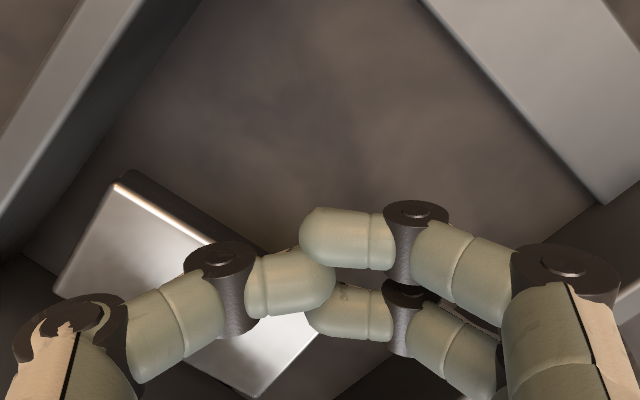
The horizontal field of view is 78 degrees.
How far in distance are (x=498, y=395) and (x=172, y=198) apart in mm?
125

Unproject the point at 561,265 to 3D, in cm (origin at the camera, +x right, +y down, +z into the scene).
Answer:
(4.4, 1.2, 7.3)

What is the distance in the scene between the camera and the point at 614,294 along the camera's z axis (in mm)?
67

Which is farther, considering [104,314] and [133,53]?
[133,53]

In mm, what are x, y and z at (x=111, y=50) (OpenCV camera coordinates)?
(-53, -38, 100)

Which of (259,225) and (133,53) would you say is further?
(259,225)

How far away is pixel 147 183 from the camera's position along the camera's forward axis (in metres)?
0.151

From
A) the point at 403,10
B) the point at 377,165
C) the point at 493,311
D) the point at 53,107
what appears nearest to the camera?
the point at 493,311

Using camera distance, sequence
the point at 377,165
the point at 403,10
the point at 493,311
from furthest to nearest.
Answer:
the point at 377,165 > the point at 403,10 > the point at 493,311

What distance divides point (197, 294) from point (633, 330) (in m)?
0.198

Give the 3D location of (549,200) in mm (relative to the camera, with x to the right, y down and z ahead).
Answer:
(91, 0, 157)

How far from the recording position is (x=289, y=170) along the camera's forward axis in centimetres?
15.5

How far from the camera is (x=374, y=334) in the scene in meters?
0.105

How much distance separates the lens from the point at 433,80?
14.0 centimetres

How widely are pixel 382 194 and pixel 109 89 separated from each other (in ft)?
0.331

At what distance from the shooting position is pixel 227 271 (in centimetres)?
9.5

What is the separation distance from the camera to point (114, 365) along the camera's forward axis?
0.071m

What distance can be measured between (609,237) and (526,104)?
0.184 feet

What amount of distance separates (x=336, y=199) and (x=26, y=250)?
13.6 centimetres

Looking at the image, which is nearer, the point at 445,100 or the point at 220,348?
the point at 445,100

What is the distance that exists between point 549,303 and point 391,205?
46 mm

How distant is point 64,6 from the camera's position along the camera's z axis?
13.4 centimetres

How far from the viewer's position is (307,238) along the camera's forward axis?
100 mm
